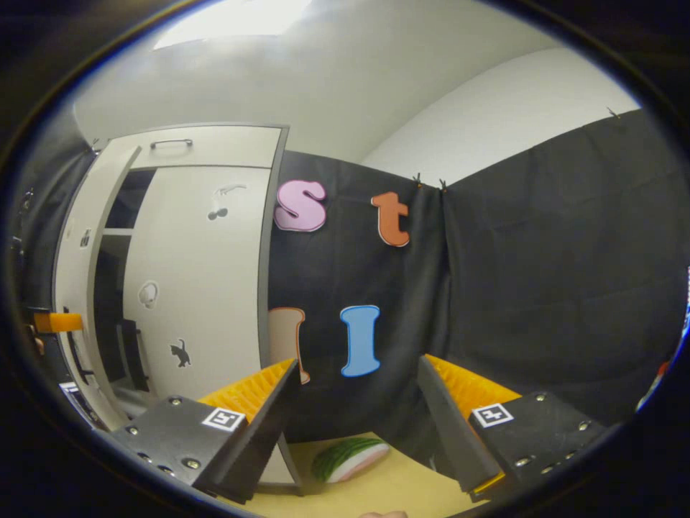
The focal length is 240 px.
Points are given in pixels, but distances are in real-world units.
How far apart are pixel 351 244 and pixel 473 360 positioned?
71.3 centimetres

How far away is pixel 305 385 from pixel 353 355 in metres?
0.211

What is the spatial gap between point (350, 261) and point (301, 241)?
191 mm

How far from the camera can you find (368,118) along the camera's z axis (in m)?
1.539

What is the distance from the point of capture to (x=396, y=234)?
0.916 m

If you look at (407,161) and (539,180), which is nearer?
(539,180)

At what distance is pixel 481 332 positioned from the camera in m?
0.742

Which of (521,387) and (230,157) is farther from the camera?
(521,387)

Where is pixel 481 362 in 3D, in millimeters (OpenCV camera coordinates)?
(526, 453, 696)

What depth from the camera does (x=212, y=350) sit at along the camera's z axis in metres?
0.297

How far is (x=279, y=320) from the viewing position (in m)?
0.659

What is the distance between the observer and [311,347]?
69.7 cm

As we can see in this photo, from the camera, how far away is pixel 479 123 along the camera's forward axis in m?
0.944

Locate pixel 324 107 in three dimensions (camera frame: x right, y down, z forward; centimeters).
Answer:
(-17.4, -130.5, 140.0)

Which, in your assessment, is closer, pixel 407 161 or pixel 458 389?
pixel 458 389

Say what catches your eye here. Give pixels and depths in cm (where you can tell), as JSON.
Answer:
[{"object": "pale wooden table", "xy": [384, 489]}, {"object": "cabinet", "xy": [213, 148], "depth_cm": 38.3}]

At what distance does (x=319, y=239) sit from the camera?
2.609ft

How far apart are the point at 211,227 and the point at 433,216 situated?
949 millimetres
